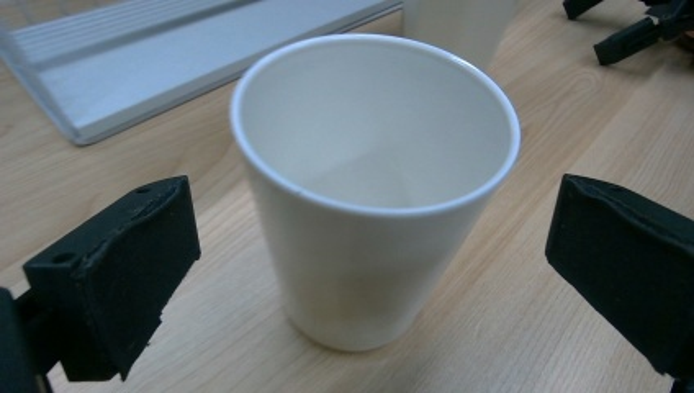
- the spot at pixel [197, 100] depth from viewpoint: 256 mm
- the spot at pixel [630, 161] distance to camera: 242 mm
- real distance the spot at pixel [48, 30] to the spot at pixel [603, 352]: 424 mm
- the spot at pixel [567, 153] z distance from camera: 244 mm
